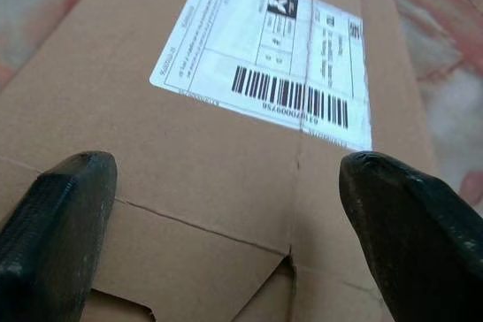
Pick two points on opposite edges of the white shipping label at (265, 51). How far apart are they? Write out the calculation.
Real size ≈ 9.3 cm
Opposite edges: (177, 23), (366, 84)
Size in the image = √((366 - 177)² + (84 - 23)²) = 199 px
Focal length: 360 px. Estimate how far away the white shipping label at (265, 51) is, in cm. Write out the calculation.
Depth = focal length · real size / size in the image = 360 · 9.3 / 199 = 16.8 cm
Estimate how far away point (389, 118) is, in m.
0.153
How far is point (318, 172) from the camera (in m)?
0.125
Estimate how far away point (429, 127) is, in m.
0.155
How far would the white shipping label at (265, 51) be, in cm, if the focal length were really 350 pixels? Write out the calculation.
Depth = focal length · real size / size in the image = 350 · 9.3 / 199 = 16.4 cm
